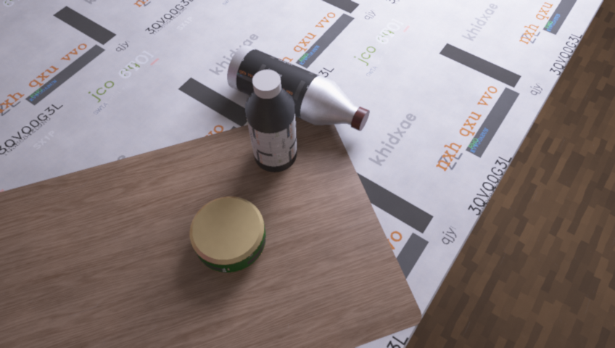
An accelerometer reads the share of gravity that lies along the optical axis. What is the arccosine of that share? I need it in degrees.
31°
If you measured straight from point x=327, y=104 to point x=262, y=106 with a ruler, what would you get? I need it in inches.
4.5 in
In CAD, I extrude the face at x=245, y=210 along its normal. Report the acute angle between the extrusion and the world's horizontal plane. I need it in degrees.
90°
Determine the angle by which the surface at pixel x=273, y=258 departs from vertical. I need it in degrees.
90°
